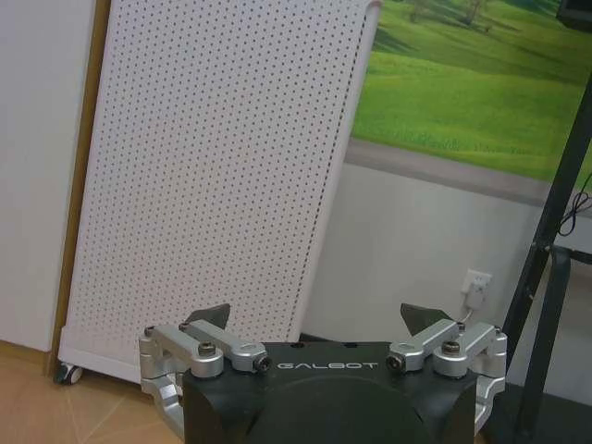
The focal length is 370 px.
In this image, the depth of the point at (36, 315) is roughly 33.8 in.
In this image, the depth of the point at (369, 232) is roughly 49.4 in.
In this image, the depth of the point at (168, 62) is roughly 29.5 in.
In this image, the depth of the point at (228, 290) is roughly 31.8 in.
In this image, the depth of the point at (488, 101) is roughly 45.4 in.
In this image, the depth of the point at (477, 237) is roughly 48.1 in.
